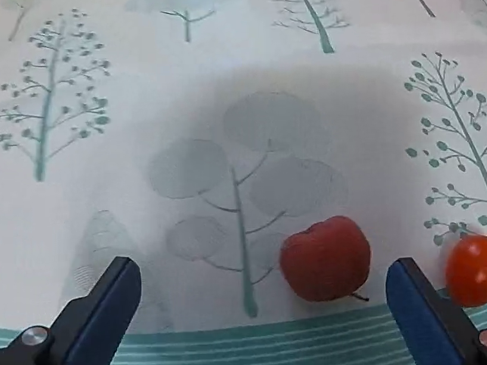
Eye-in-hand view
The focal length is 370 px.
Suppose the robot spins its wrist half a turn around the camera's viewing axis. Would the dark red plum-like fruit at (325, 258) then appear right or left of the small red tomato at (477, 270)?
right
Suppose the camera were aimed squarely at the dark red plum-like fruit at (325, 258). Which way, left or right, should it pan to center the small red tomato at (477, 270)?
right
